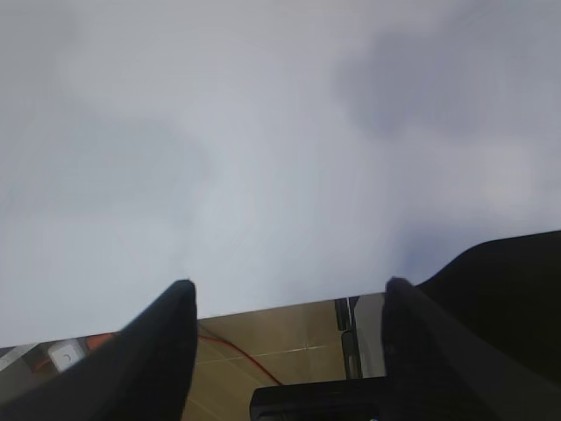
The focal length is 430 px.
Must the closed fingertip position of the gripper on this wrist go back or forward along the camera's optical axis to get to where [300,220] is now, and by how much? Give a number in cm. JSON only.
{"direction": "forward", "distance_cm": 17.8}

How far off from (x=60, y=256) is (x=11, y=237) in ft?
0.126

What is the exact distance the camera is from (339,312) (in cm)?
105.6

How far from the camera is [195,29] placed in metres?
0.290

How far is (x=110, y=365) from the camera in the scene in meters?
0.077

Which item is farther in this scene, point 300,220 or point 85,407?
point 300,220

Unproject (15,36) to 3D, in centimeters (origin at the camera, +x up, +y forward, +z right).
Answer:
(11.0, 29.9, -18.3)

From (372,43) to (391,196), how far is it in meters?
0.101

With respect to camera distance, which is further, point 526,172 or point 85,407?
point 526,172

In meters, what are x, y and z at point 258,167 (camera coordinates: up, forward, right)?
(0.020, 0.297, -0.016)

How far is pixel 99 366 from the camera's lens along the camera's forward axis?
0.076 metres

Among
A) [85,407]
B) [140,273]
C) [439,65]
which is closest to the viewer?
[85,407]

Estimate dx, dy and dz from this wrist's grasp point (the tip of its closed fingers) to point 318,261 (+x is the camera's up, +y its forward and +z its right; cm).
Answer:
(-1.4, 18.0, 2.4)

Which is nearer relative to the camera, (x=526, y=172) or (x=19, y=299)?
(x=526, y=172)

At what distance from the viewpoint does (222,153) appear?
0.976 ft

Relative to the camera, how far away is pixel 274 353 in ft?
3.733

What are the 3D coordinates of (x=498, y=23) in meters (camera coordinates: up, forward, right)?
(0.110, 0.277, 0.138)

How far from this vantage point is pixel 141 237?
1.008 ft

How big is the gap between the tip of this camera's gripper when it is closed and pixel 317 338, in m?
1.058

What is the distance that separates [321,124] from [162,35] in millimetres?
123

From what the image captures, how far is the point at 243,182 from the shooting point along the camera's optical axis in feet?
0.979

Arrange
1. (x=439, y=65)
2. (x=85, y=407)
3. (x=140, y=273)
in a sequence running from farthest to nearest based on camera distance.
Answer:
(x=140, y=273)
(x=439, y=65)
(x=85, y=407)

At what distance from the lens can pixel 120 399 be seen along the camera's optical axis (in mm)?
69

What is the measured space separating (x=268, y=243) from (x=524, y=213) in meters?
0.172

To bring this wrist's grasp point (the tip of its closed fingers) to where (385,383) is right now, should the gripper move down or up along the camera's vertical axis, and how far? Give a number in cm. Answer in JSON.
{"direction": "down", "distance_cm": 9.4}

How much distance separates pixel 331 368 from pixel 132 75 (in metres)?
1.011

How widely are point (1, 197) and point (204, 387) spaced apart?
1.003 metres
